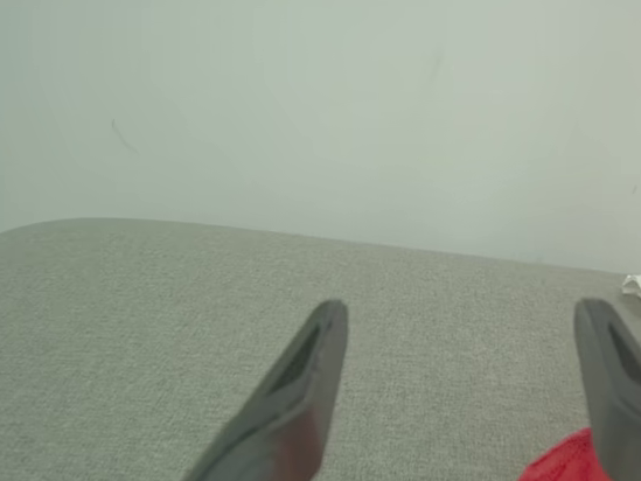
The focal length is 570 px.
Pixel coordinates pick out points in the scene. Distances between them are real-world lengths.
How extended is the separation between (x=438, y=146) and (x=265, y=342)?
13.74 inches

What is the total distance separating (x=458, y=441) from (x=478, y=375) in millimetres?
52

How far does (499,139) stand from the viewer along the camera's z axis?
576 millimetres

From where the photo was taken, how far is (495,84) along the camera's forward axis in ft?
1.83

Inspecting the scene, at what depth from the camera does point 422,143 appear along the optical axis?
0.59 metres

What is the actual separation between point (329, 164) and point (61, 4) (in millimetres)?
291

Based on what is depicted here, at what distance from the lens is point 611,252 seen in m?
0.59

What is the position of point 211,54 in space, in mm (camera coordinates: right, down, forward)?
(-101, -181, 606)

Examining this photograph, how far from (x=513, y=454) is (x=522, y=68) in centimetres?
43.1

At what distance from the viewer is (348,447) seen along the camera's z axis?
0.802 feet

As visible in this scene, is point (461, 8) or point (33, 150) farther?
point (33, 150)

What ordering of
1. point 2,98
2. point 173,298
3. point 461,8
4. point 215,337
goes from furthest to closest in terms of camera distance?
point 2,98
point 461,8
point 173,298
point 215,337

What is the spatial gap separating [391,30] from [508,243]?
0.830 ft

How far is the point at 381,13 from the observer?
1.840ft

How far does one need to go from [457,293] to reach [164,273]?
19.5cm

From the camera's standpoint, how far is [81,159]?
0.67 m

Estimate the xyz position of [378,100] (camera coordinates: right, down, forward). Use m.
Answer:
(0.062, -0.142, 0.588)

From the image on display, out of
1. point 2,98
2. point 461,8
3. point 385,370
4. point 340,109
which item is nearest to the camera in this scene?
point 385,370

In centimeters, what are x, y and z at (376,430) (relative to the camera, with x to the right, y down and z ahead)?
(2.5, 8.7, 25.2)

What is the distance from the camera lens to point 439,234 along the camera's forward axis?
62.3 centimetres

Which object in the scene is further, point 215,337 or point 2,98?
point 2,98

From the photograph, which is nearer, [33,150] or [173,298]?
[173,298]

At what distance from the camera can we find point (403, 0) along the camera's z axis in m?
0.55
